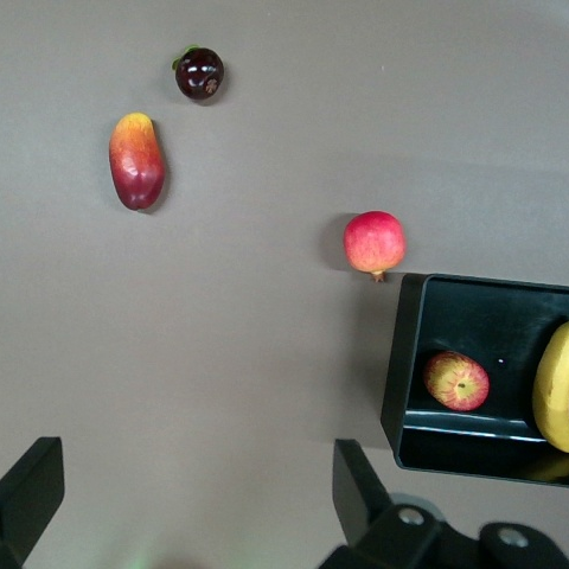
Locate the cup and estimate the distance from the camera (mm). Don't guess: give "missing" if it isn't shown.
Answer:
missing
